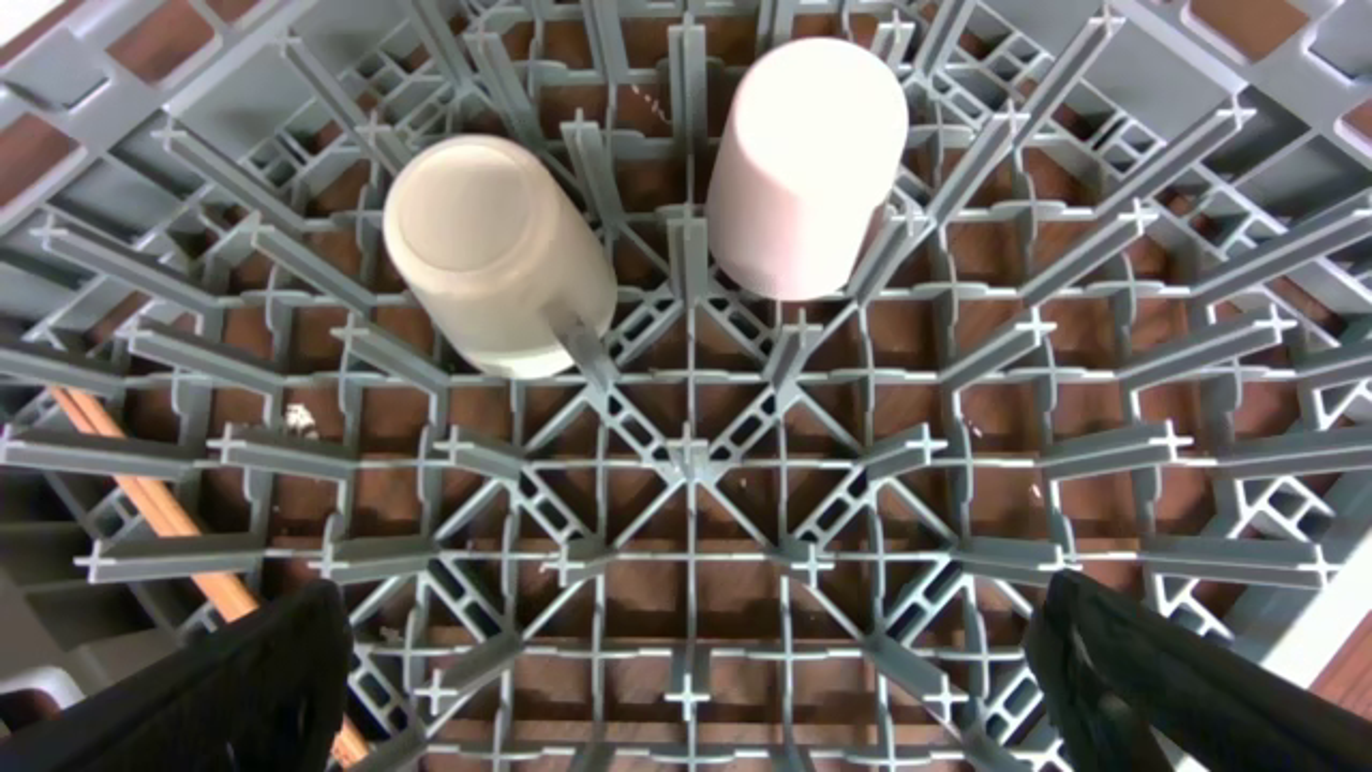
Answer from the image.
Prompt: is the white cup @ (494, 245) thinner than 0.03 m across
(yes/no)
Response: no

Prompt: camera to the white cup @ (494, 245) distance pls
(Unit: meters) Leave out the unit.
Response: 0.218

